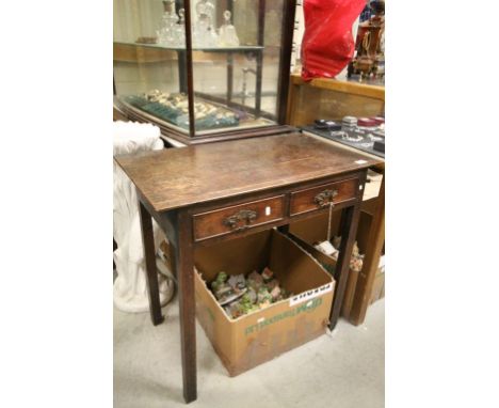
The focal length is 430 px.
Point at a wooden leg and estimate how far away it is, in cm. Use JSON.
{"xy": [186, 307], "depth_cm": 142.1}
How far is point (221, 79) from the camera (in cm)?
207.9
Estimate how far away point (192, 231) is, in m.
1.297
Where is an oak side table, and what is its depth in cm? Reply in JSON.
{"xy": [239, 207], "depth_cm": 134.5}
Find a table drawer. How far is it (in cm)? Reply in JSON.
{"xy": [238, 218], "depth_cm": 136.0}
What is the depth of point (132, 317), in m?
2.009
